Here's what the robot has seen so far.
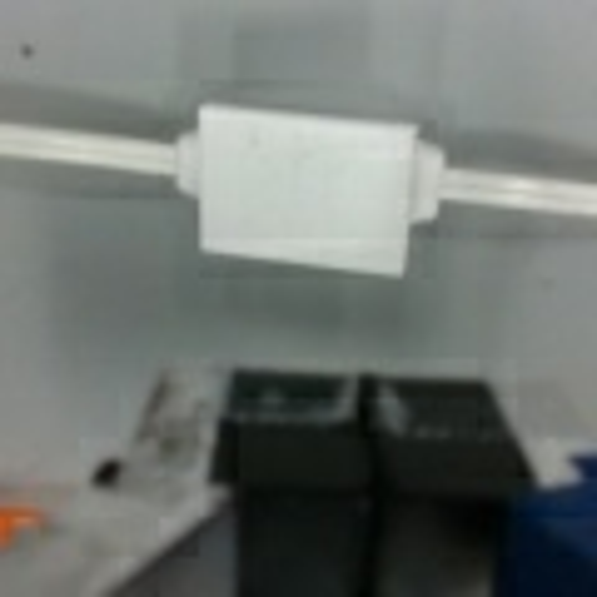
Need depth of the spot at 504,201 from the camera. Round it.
17 cm

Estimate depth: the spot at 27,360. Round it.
20 cm

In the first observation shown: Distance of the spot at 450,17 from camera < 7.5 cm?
No

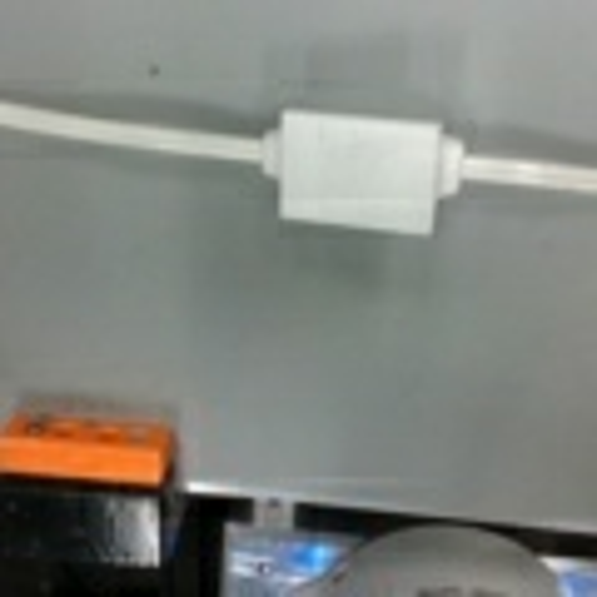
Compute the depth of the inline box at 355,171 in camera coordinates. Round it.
21 cm

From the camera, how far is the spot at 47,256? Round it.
25 cm

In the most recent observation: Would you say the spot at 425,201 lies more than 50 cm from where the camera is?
No

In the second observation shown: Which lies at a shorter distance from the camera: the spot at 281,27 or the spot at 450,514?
The spot at 281,27

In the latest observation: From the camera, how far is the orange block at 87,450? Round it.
26 cm

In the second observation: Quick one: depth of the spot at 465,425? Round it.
26 cm

